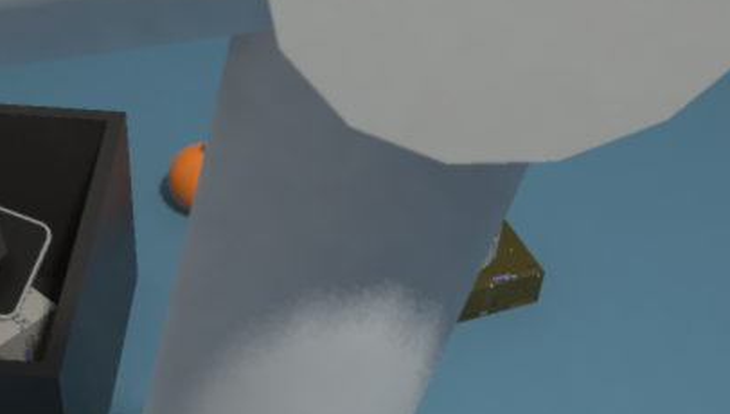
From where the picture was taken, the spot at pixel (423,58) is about 242 mm away.
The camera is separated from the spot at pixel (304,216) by 297 mm.
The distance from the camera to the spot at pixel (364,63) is 241 mm.
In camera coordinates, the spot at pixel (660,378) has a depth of 975 mm.
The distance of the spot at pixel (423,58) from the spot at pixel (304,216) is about 69 mm.
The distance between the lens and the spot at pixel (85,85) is 1210 mm.
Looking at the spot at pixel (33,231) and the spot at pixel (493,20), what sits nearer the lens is the spot at pixel (493,20).
